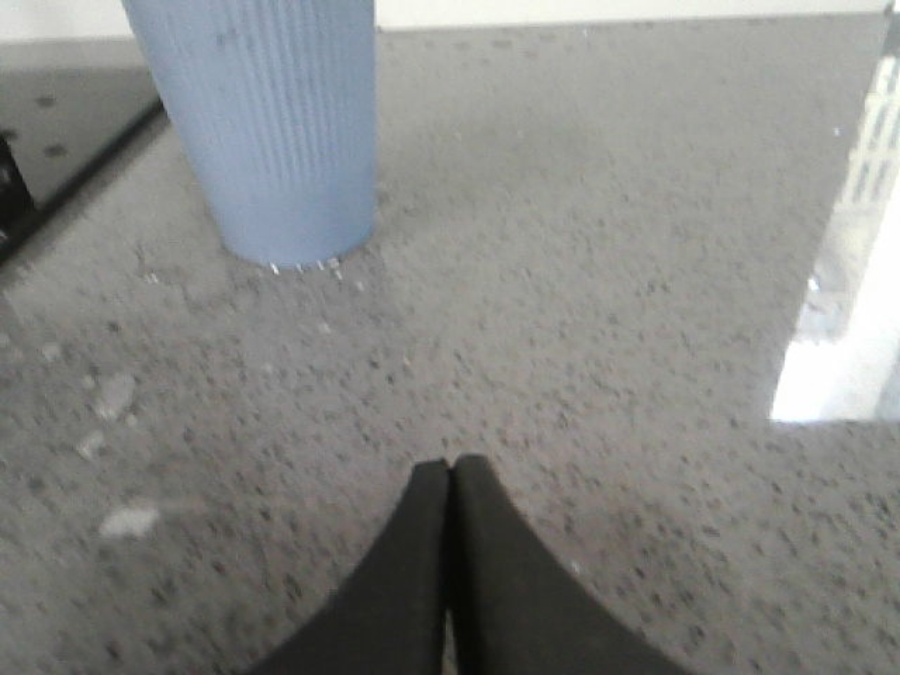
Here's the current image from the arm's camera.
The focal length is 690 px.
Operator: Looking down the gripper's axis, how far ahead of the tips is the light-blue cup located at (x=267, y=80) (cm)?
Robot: The light-blue cup located at (x=267, y=80) is 11 cm ahead.
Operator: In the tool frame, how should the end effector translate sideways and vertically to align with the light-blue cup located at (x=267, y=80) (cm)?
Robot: In the tool frame, pointing the fingers straight at the light-blue cup located at (x=267, y=80) calls for a shift of 5 cm to the left and 7 cm up.
